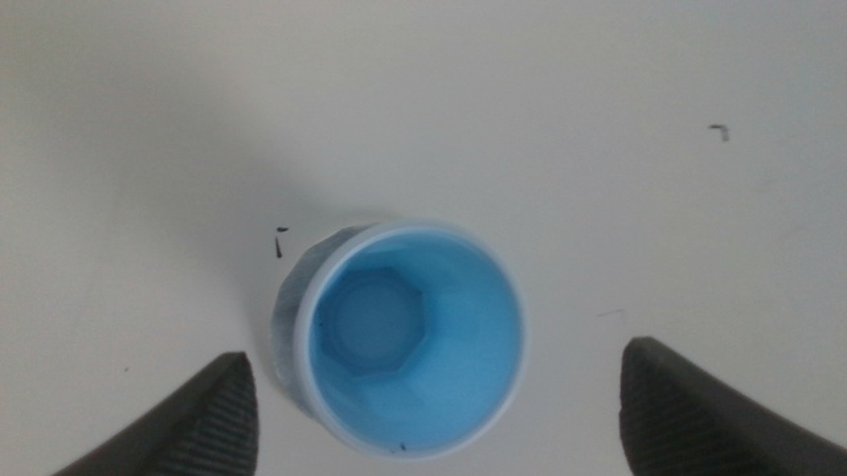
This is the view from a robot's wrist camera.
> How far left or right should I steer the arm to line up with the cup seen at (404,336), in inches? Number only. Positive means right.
-0.4
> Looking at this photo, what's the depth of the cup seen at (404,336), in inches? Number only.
9.5
